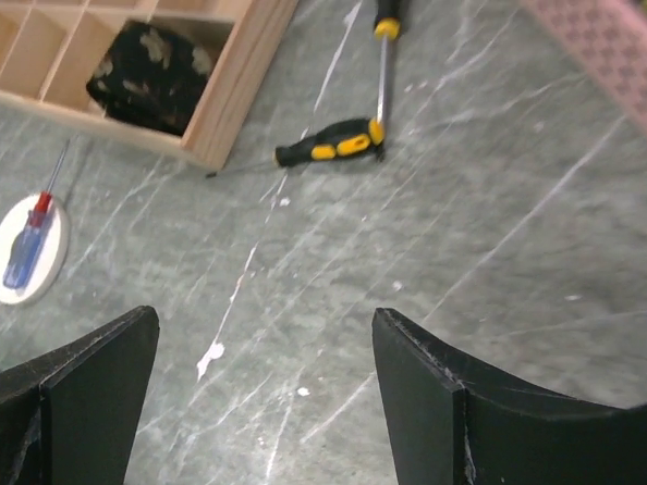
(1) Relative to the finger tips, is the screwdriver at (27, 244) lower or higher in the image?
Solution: higher
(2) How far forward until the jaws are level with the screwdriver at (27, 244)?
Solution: approximately 9.3in
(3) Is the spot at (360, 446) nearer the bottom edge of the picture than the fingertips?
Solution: yes
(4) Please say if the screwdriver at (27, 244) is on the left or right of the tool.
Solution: left
